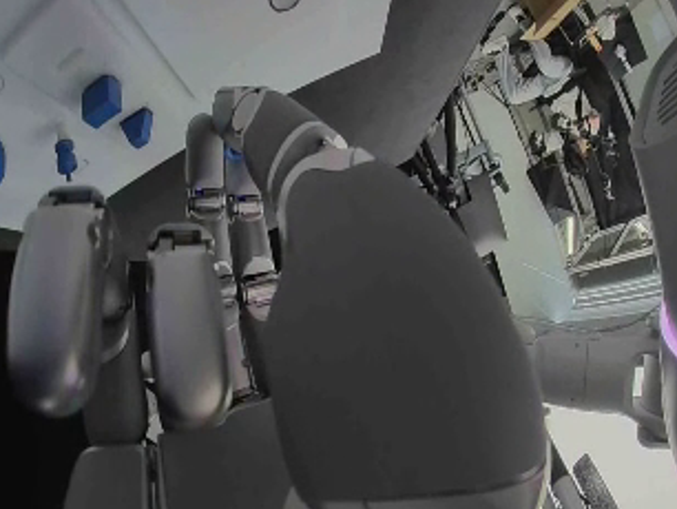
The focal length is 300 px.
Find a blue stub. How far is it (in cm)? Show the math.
Position in the image: (100, 100)
Edge pixels: (101, 78), (101, 127)
Size in pixels = 127 − 78 = 49 px
True size ≈ 2.2 cm
Distance = focal length × true size / size in pixels = 300 × 2.2 / 49 = 13.5 cm
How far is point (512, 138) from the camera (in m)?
2.985
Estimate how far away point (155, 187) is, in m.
0.290
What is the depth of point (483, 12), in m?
0.258
